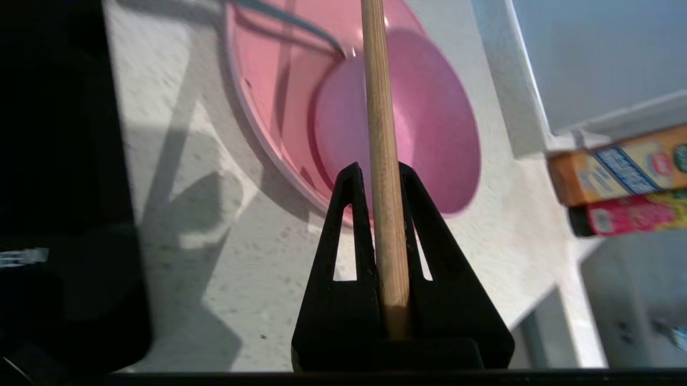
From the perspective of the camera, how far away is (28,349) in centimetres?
10.4

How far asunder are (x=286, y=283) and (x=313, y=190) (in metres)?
0.048

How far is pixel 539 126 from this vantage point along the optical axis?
0.402 m

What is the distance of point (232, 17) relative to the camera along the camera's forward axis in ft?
0.546

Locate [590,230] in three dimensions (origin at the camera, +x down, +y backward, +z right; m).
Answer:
(0.045, -0.494, 0.355)

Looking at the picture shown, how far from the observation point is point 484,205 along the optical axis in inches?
13.42

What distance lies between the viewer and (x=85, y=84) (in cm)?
13.1

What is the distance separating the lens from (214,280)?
15.1 cm

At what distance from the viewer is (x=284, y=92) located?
19.4 centimetres

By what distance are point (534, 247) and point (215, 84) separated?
1.270 ft

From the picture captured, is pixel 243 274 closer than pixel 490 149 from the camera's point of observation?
Yes

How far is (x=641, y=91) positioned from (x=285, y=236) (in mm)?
382

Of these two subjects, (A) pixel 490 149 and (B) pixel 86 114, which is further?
(A) pixel 490 149

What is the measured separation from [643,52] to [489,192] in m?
0.199

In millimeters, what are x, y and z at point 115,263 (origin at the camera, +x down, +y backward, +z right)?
(23, -125, -82)

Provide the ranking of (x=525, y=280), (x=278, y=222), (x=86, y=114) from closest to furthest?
(x=86, y=114) < (x=278, y=222) < (x=525, y=280)

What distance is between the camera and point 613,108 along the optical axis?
0.356 metres

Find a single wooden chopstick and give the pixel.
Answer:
(381, 134)
